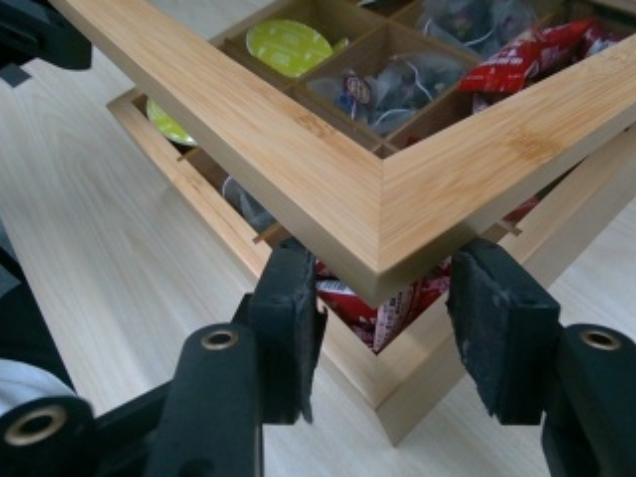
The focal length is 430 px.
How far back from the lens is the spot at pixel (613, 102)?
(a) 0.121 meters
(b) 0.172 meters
(a) 0.121 meters
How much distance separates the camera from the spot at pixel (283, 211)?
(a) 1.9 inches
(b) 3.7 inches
(b) 3.7 inches
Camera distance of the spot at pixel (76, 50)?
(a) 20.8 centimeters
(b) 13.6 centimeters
(a) 20.8 centimeters
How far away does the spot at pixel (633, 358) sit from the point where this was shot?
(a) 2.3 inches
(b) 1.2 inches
(a) 2.3 inches
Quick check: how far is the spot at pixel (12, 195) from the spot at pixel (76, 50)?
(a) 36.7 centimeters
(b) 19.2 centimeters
(b) 19.2 centimeters
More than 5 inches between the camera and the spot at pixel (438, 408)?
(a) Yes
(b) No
(a) Yes
